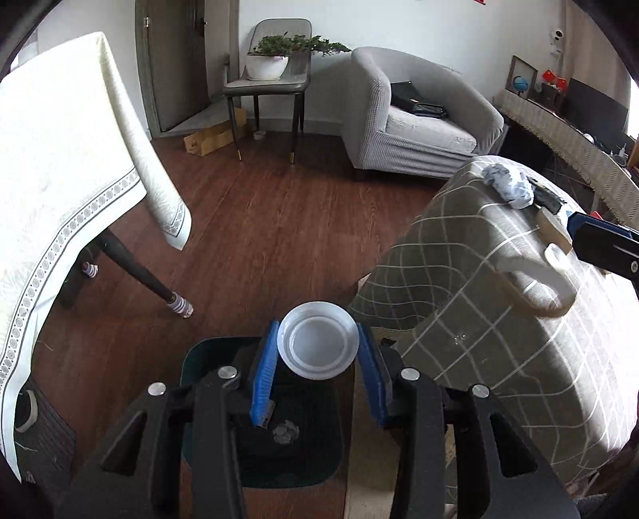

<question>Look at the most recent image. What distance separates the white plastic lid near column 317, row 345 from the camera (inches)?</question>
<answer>Roughly 4.4 inches</answer>
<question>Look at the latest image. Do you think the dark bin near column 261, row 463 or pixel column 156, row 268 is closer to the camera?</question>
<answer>The dark bin near column 261, row 463</answer>
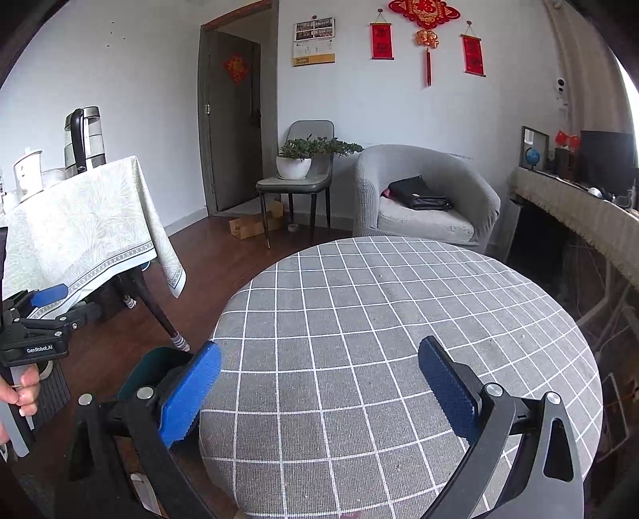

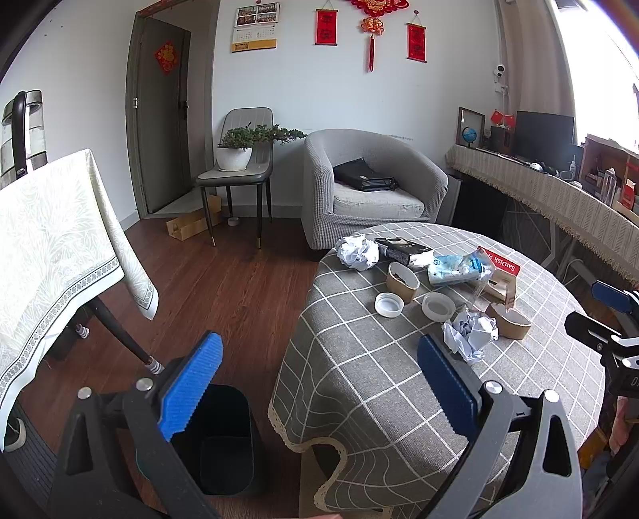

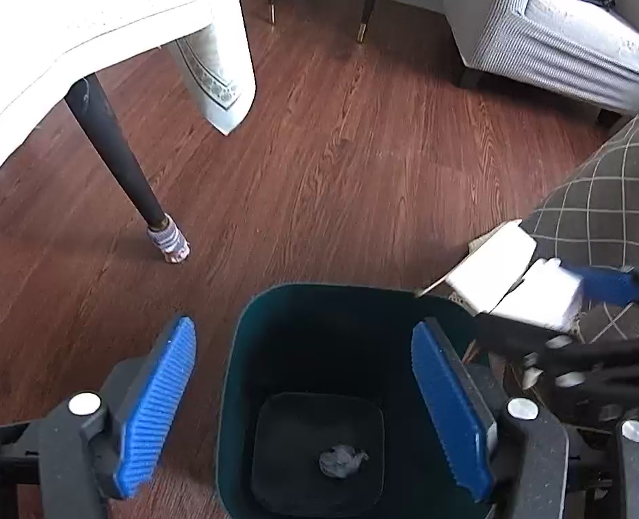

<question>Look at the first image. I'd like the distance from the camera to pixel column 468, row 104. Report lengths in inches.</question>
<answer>Roughly 33.7 inches</answer>
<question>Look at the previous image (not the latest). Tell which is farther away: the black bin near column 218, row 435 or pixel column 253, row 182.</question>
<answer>Pixel column 253, row 182</answer>
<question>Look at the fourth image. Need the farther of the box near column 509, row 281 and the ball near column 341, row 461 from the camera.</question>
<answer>The ball</answer>
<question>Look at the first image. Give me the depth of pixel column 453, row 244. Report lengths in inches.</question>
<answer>Roughly 10.1 inches</answer>
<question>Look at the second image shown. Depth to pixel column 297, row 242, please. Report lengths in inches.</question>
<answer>Roughly 65.6 inches</answer>
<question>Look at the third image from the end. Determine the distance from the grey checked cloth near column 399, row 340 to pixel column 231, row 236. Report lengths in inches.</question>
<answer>Roughly 69.6 inches</answer>
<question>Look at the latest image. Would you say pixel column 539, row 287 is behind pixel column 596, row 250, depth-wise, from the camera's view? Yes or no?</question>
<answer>No</answer>
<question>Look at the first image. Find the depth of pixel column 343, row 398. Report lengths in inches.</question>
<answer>Roughly 21.2 inches</answer>
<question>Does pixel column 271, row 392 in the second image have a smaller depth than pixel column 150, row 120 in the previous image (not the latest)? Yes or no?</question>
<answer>Yes</answer>
